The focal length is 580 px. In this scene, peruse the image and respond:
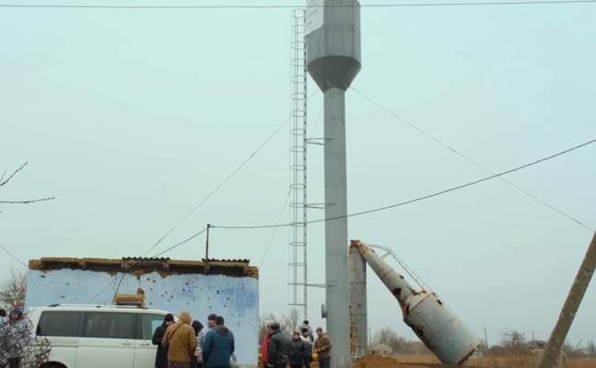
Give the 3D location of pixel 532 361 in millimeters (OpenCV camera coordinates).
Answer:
(8301, 6287, 20656)

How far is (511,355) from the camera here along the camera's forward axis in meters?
24.4

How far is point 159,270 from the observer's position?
19422 mm

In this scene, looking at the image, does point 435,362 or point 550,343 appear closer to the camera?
point 550,343

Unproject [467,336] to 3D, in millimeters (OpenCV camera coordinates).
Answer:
(5813, 5246, 20031)

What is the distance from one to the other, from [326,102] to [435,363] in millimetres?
10330

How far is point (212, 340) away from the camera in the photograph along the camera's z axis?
10430 millimetres

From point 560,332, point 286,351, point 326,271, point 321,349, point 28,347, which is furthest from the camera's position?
point 326,271

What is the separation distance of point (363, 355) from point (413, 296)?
9.30 feet

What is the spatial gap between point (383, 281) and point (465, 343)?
3551 mm

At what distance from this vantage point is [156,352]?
11.3 metres

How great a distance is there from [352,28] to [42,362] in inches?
613

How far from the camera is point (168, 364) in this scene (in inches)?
416

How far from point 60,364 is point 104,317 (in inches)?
45.5

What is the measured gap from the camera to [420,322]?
2044 centimetres

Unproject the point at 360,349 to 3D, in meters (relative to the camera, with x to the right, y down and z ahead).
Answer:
(2.28, 6.02, 21.20)

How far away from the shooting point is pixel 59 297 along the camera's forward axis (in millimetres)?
18891

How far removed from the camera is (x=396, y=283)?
21266mm

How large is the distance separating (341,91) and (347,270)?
6277 mm

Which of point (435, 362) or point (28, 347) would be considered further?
point (435, 362)

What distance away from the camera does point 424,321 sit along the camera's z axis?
2034 cm

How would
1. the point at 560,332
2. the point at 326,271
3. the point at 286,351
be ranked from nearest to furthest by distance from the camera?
the point at 560,332 → the point at 286,351 → the point at 326,271

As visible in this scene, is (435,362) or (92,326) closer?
(92,326)
